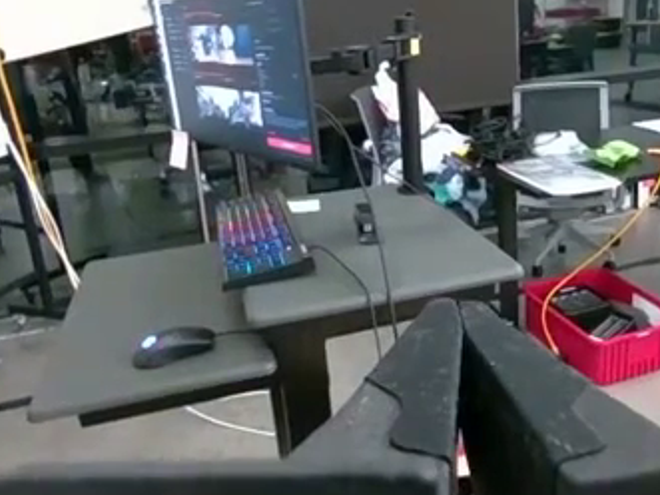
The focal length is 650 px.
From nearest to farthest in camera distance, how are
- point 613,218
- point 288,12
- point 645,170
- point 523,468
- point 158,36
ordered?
point 523,468, point 288,12, point 158,36, point 645,170, point 613,218

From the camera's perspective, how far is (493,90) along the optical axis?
337.6cm

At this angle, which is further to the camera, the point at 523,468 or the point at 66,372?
the point at 66,372

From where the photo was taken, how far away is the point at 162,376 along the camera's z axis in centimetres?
101.5

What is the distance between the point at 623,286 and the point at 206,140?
2.061 metres

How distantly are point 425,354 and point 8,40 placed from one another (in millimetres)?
3384

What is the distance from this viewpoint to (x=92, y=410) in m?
0.974

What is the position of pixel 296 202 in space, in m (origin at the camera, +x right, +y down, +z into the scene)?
(-0.074, -0.106, 1.513)

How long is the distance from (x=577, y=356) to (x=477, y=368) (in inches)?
100.71

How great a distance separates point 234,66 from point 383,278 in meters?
0.454

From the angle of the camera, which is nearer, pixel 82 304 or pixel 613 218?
pixel 82 304

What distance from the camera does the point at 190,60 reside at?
4.162 feet

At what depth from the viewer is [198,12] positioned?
3.886 feet

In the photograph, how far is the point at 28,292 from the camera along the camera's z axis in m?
3.522

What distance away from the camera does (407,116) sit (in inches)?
58.11

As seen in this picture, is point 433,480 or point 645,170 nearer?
point 433,480

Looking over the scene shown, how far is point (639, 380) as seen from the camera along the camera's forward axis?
7.767ft

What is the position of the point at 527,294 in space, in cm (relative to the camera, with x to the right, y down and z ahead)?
(85.1, 20.1, 270.7)

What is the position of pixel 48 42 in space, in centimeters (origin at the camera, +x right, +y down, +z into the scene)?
(-128.1, -94.2, 304.4)

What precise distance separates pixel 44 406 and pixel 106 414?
0.087m

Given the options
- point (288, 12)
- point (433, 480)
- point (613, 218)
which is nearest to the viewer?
point (433, 480)

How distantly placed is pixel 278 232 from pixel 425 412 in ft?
3.806

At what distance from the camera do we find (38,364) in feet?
10.131
